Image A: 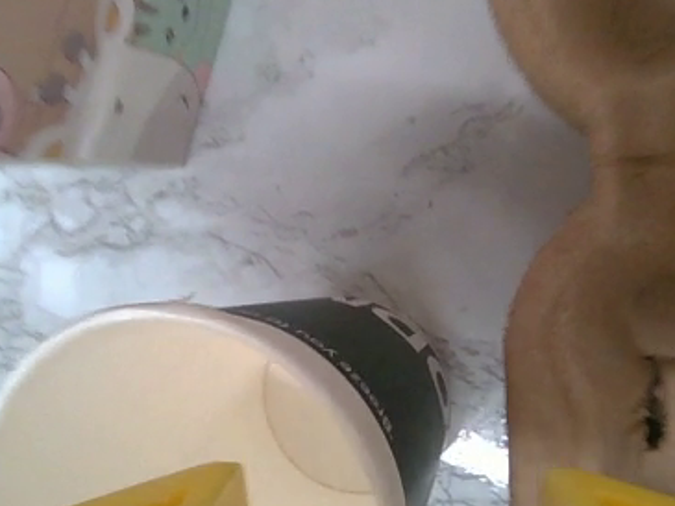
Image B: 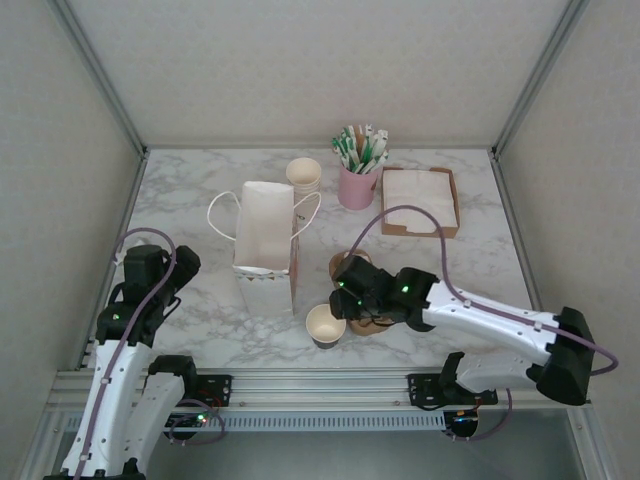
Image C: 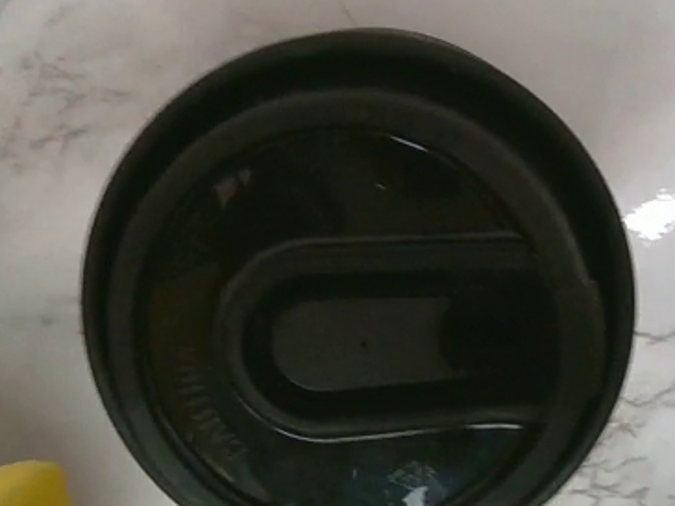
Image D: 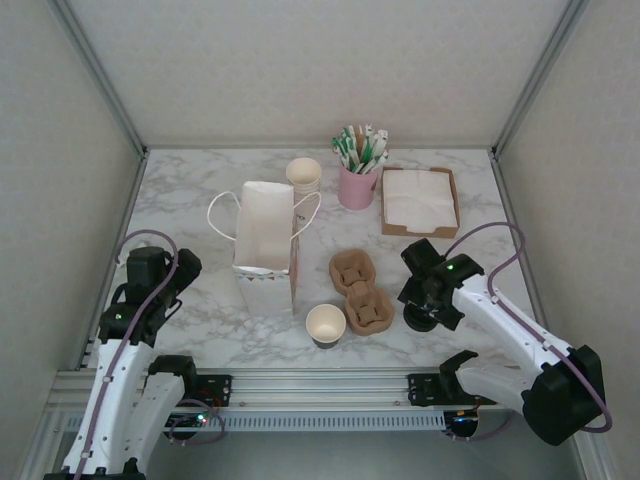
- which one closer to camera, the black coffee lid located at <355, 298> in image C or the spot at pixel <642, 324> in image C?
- the black coffee lid located at <355, 298> in image C
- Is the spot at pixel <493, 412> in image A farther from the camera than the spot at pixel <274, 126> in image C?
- yes
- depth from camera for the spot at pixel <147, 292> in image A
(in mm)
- 261 millimetres
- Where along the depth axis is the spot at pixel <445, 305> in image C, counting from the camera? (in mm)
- 119 millimetres
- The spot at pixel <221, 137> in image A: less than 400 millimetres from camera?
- yes
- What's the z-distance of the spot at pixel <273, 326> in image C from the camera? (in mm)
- 123 millimetres
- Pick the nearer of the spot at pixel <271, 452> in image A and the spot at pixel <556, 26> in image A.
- the spot at pixel <556, 26> in image A
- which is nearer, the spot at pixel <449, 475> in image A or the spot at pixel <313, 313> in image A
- the spot at pixel <313, 313> in image A
